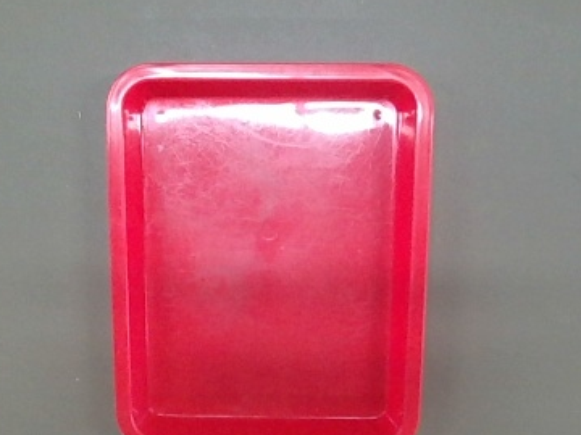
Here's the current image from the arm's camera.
estimated depth of the point at 66,52	534 millimeters
the point at 75,116 z-depth	538 millimeters
range the point at 66,52 to the point at 413,23	293 millimeters
the point at 546,226 ↔ the point at 296,126 distance	234 millimeters
depth to the point at 108,392	557 millimeters
3D dist the point at 512,334 to the point at 108,392	369 millimeters
depth at the point at 413,23	538 millimeters
